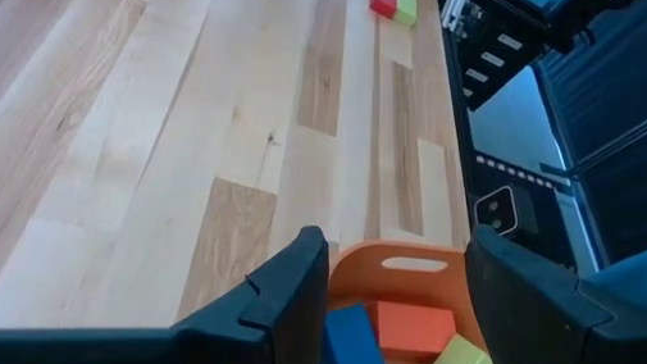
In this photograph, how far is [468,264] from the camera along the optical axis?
3.94 inches

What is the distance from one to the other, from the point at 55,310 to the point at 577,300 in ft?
0.80

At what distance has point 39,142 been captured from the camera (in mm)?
262

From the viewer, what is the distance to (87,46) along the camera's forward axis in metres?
0.31

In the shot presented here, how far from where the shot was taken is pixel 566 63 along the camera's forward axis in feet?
7.49

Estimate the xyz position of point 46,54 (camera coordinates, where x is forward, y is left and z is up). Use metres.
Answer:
(0.292, 0.186, 0.086)

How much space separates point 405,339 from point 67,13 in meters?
0.33

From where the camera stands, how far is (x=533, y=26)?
643mm

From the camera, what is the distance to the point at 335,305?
260mm

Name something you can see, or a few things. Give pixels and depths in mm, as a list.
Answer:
- green block (406, 9): 506 mm

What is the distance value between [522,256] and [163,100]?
0.29 meters

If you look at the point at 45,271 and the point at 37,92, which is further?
the point at 37,92

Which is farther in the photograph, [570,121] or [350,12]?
[570,121]

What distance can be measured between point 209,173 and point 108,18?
149 millimetres

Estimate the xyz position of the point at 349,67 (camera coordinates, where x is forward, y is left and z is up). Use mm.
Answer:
(421, -27, 117)

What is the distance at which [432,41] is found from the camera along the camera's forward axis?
20.39 inches

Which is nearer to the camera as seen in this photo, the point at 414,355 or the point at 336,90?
the point at 414,355

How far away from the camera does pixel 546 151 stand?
2114mm
